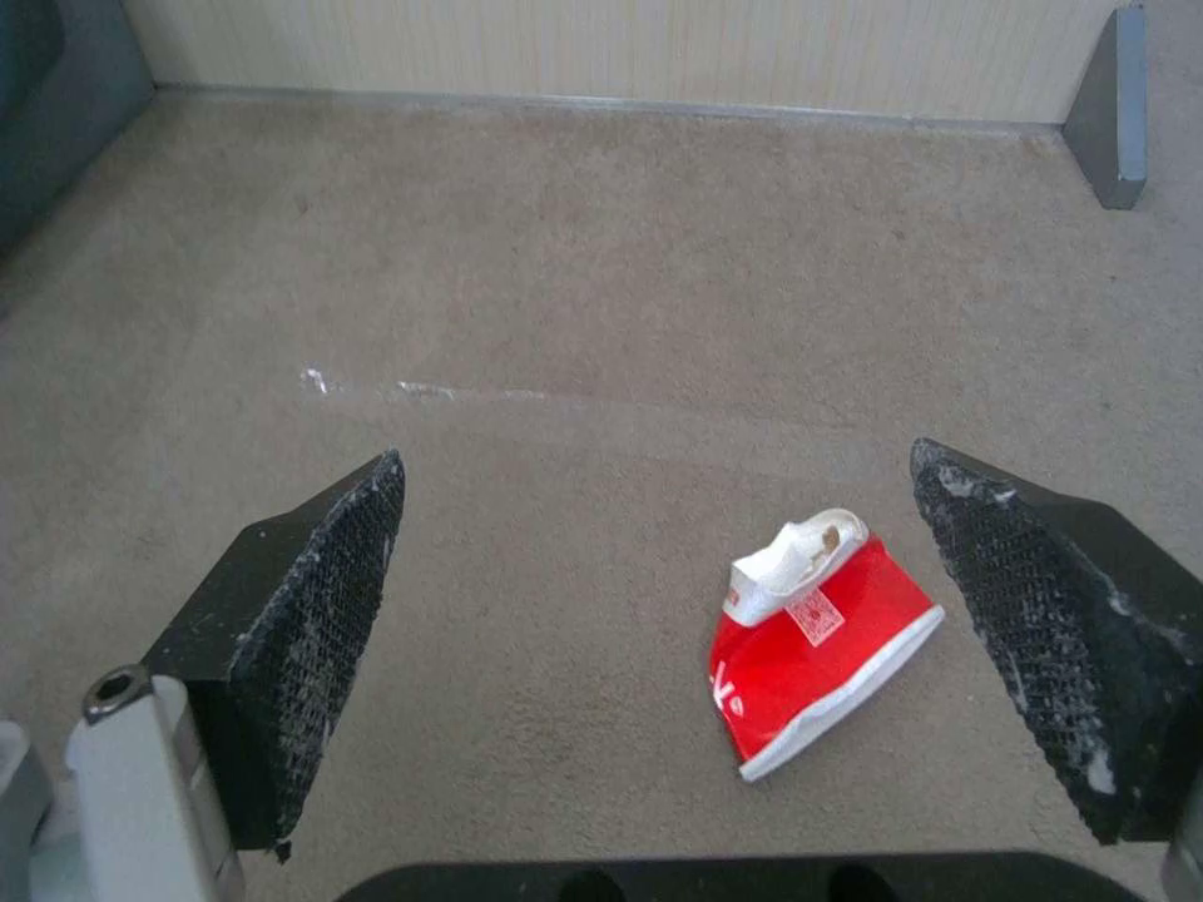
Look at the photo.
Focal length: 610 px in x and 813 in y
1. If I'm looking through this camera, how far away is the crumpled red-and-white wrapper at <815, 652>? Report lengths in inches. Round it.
15 inches.
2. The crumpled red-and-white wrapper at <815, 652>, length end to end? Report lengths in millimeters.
146 millimeters.
